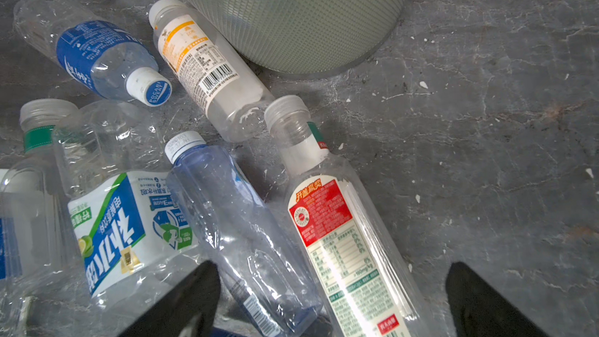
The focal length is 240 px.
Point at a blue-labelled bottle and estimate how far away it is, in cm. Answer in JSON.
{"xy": [98, 52], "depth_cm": 21.8}
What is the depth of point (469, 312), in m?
0.079
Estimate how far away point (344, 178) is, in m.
0.183
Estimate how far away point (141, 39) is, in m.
0.292
